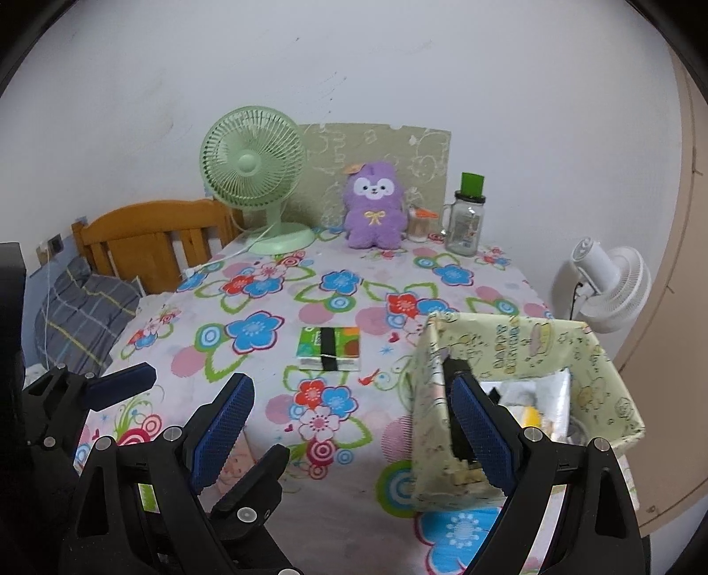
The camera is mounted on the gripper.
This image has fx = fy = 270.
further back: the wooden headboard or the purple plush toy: wooden headboard
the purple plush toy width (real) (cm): 13
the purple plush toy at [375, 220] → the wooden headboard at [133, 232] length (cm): 85
